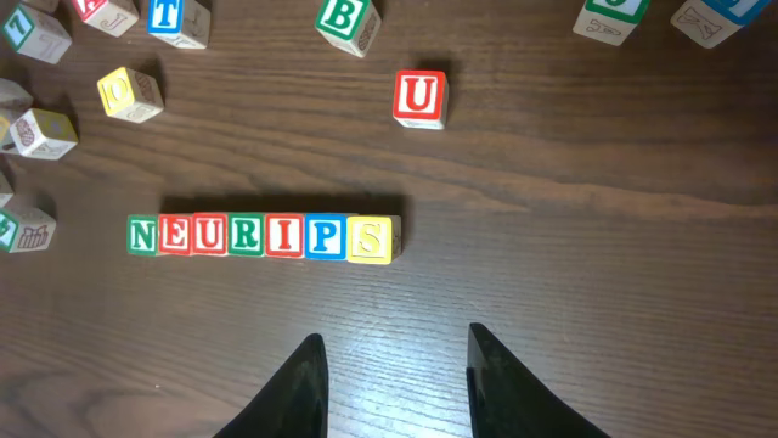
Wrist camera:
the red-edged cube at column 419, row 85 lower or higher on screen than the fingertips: Higher.
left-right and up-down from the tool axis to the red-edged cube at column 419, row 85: Right: 0.020 m, then up: 0.044 m.
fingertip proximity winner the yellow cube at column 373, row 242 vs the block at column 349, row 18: The yellow cube.
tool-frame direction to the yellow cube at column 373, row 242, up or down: Down.
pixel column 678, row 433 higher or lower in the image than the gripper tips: Lower.
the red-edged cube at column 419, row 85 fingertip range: 0.189 m.
